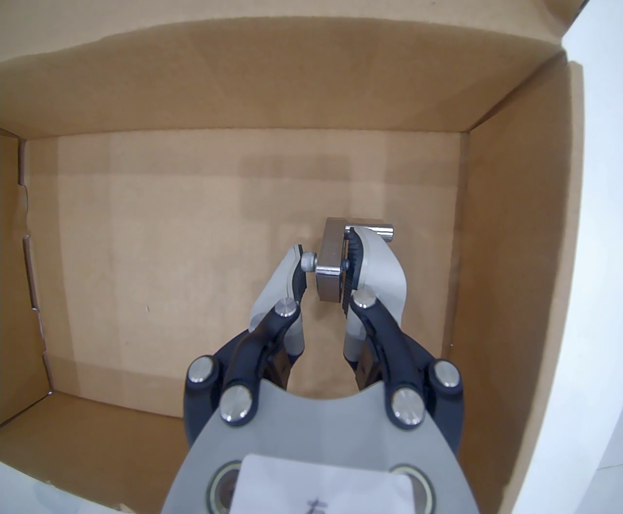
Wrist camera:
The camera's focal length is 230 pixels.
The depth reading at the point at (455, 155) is 5.3 in.
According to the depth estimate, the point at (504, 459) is 3.5 in from the camera.
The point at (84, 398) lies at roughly 6.4 in from the camera.
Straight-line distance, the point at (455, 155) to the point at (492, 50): 2.5 in.
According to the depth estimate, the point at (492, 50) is 3.0 in from the camera.
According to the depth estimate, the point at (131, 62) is 3.4 in from the camera.
